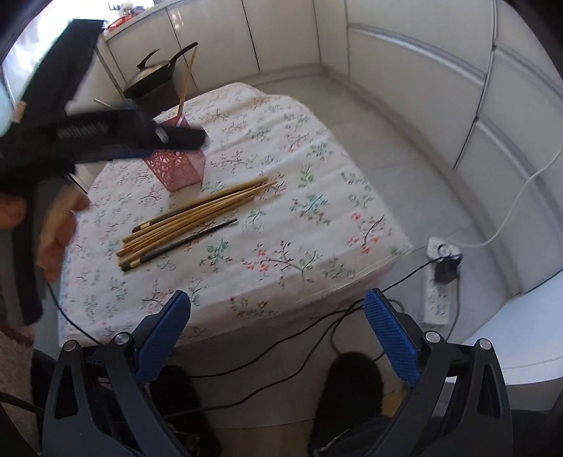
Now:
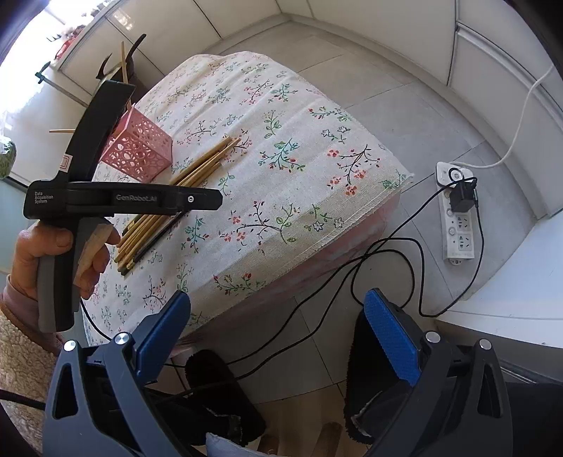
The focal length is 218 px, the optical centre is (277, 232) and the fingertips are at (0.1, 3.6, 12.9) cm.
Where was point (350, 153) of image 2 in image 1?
[369, 219]
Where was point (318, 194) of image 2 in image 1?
[338, 248]
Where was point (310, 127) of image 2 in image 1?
[340, 189]
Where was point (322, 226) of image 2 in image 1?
[337, 274]
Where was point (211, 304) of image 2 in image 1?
[219, 322]
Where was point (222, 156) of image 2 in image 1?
[256, 191]
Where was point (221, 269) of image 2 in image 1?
[238, 292]
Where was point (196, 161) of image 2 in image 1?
[230, 188]
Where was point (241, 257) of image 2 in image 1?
[261, 286]
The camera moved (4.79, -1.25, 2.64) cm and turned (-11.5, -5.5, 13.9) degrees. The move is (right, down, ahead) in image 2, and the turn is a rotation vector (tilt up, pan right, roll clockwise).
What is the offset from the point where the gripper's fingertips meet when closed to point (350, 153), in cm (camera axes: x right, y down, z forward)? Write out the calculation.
Match in image 1: (369, 219)
Lens distortion: small
Without the rotation = (369, 219) rotated by (11.5, 5.5, -13.9) degrees = (387, 146)
Disparity in x = 387 - 350 = 37 px
Pixels from centre = 387 - 277 = 110 px
Depth = (focal length × move right - pixels from centre × move ahead) / disparity = (218 × 4.79 - 110 × 2.64) / 37 = (1044.22 - 290.4) / 37 = 753.82 / 37 = 20.4 cm
Right of the camera ≈ 7.4 cm
Down from the camera ≈ -8.1 cm
Offset = (right, down, depth) - fingertips = (7.4, -8.1, 20.4) - (0.1, 3.6, 12.9) = (7.3, -11.7, 7.5) cm
Would the fingertips close on that exact spot? no
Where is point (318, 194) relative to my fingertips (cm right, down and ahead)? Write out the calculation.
Match in image 1: (338, 248)
Lens distortion: small
Without the rotation = (338, 248) rotated by (11.5, 5.5, -13.9) degrees = (359, 186)
Disparity in x = 359 - 318 = 41 px
Pixels from centre = 359 - 277 = 82 px
Depth = (focal length × move right - pixels from centre × move ahead) / disparity = (218 × 4.79 - 82 × 2.64) / 41 = (1044.22 - 216.48) / 41 = 827.74 / 41 = 20.2 cm
Right of the camera = (x - centre x) × depth / focal length = (318 - 277) × 20.2 / 218 = 3.8 cm
Down from the camera = (y - centre y) × depth / focal length = (194 - 232) × 20.2 / 218 = -3.5 cm
Offset = (right, down, depth) - fingertips = (3.8, -3.5, 20.2) - (0.1, 3.6, 12.9) = (3.7, -7.1, 7.3) cm
Would the fingertips close on that exact spot? no
